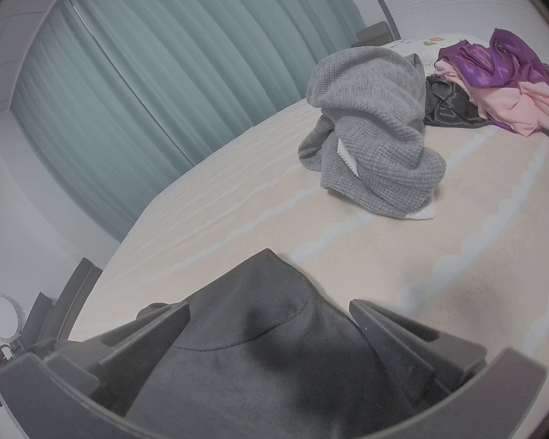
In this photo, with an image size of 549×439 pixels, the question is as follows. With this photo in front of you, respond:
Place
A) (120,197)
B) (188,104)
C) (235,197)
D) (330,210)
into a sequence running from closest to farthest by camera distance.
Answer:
(330,210)
(235,197)
(188,104)
(120,197)

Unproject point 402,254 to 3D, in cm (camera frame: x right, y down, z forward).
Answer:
(9.1, 2.4, 10.6)

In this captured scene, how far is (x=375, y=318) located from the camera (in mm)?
69

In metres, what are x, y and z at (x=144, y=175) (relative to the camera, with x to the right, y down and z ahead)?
(-1.178, -0.400, 1.302)

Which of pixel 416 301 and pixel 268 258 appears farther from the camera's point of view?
pixel 268 258

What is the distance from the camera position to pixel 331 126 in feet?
0.68

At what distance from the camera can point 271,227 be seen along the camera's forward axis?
196 mm

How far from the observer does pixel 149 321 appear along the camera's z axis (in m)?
0.06

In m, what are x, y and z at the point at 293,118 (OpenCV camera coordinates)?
(0.070, -0.344, 0.539)

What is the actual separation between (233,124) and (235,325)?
1.31m

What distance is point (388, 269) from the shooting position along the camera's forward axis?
0.343ft

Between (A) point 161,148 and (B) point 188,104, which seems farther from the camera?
(A) point 161,148

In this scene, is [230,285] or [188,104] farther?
[188,104]

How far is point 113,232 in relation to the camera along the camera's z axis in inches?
67.07

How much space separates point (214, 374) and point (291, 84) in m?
1.40

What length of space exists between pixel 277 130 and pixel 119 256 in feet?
2.62

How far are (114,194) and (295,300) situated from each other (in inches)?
84.04

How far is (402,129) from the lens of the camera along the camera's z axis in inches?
4.01

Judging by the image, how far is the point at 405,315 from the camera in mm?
80

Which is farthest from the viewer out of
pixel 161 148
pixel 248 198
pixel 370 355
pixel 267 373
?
pixel 161 148

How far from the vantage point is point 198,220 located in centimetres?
32.4

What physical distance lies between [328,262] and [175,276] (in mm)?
216
